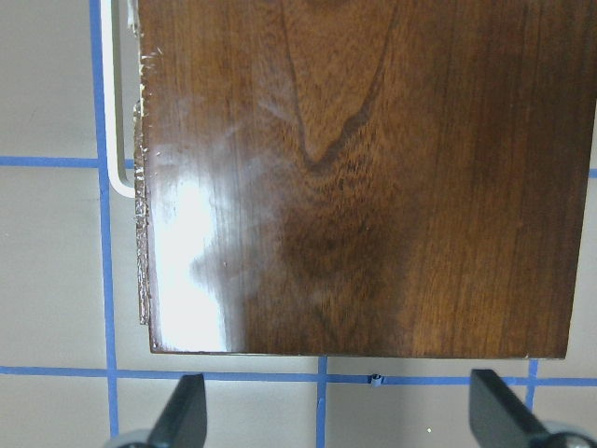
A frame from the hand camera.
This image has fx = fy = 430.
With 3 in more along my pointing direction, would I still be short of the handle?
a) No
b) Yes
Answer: b)
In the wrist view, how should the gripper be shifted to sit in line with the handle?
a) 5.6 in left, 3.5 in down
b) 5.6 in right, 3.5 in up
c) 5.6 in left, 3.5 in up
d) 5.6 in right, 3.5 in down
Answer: c)
